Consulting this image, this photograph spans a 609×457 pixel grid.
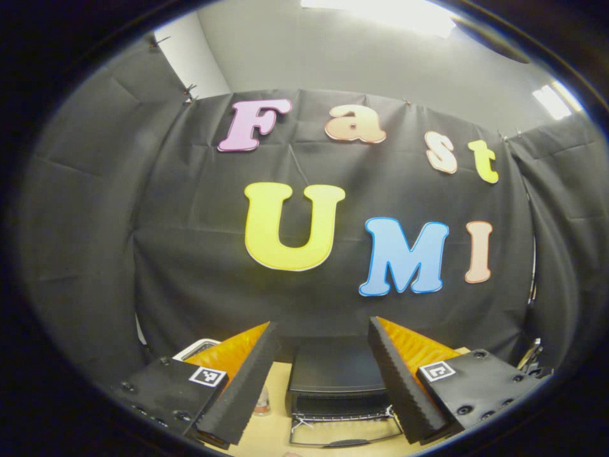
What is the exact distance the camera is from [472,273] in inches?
25.26

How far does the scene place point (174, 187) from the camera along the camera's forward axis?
2.312 ft

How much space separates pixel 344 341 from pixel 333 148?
821 mm

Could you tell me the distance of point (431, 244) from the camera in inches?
26.29

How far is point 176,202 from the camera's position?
2.278 ft

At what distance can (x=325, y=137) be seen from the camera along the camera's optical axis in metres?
0.745

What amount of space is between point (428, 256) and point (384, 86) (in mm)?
1414

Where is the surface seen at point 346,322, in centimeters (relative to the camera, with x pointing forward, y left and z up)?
(64.1, -14.4, -37.8)

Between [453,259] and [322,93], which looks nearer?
[453,259]

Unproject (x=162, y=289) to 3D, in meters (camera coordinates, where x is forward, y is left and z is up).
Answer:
(0.641, 0.584, -0.273)

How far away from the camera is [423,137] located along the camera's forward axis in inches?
29.11

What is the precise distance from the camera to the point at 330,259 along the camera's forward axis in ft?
2.200

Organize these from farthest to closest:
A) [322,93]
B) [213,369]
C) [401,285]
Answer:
[322,93], [401,285], [213,369]

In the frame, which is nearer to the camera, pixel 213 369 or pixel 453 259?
pixel 213 369

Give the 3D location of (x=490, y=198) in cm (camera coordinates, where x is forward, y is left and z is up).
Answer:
(69.3, -92.9, 18.2)

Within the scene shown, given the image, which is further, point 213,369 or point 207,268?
point 207,268

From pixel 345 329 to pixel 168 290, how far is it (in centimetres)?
70.6

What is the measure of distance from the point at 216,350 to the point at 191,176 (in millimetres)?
822

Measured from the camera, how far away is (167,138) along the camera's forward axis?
732 millimetres

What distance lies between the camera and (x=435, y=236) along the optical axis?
0.672 metres

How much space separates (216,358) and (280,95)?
42.81 inches

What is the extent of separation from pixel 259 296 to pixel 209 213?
0.386 meters

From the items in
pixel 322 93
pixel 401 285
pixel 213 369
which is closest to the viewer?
pixel 213 369
